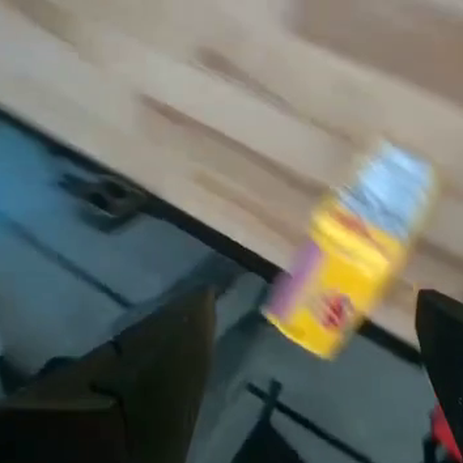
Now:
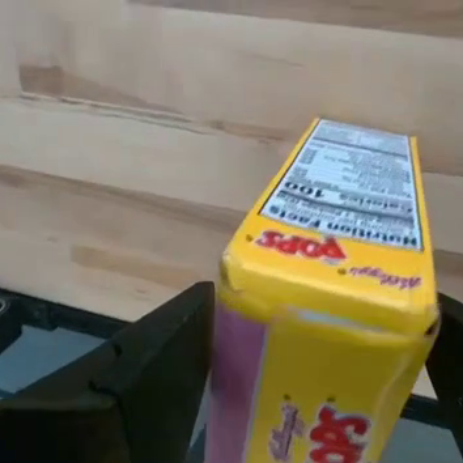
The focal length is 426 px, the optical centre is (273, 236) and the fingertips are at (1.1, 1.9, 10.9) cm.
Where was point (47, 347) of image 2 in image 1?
[154, 230]
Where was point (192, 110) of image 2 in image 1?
[301, 107]
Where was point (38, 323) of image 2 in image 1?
[151, 213]
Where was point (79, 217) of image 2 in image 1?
[206, 153]
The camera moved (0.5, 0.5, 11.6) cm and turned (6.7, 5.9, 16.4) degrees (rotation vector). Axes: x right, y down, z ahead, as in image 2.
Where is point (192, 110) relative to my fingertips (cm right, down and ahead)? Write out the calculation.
Match in image 1: (301, 107)
Lens distortion: small
Corrected for the turn = (301, 107) rotated by (-6.7, -5.9, -16.4) degrees = (228, 162)
Disparity in y = 162 - 110 = 52 px
Pixels from centre = 162 - 236 = -74 px
Depth = (focal length · move down - pixels from centre · move ahead) / disparity = (426 · 0.5 - (-74) · 11.6) / 52 = (213 - (-858.4)) / 52 = 1071.4 / 52 = 20.6 cm
Right of the camera = (x - centre x) · depth / focal length = (192 - 273) · 20.6 / 426 = -3.9 cm
Down from the camera = (y - centre y) · depth / focal length = (110 - 236) · 20.6 / 426 = -6.1 cm
Offset = (right, down, depth) - fingertips = (-3.9, -6.1, 20.6) - (1.1, 1.9, 10.9) = (-5.0, -8.0, 9.7) cm
If I closed now, would that point be between the fingertips? no
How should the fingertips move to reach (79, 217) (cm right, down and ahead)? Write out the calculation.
Match in image 1: (206, 153)
Lens distortion: small
Corrected for the turn = (206, 153) rotated by (-6.7, -5.9, -16.4) degrees = (148, 230)
Disparity in x = 148 - 79 = 69 px
Pixels from centre = 148 - 273 = -125 px
Depth = (focal length · move right - pixels from centre · move ahead) / disparity = (426 · 0.5 - (-125) · 11.6) / 69 = (213 - (-1450)) / 69 = 1663 / 69 = 24.1 cm
Right of the camera = (x - centre x) · depth / focal length = (79 - 273) · 24.1 / 426 = -11.0 cm
Down from the camera = (y - centre y) · depth / focal length = (217 - 236) · 24.1 / 426 = -1.1 cm
Offset = (right, down, depth) - fingertips = (-11.0, -1.1, 24.1) - (1.1, 1.9, 10.9) = (-12.1, -3.0, 13.2) cm
If I closed now, would that point be between the fingertips? no
